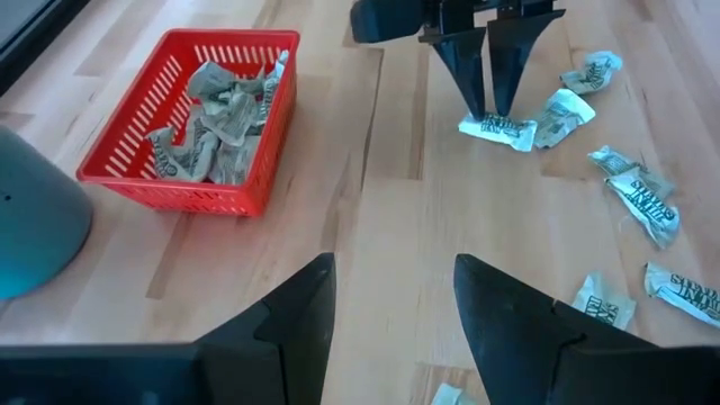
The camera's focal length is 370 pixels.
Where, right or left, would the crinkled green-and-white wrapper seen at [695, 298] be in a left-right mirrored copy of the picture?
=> left
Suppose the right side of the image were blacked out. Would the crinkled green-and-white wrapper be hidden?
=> yes
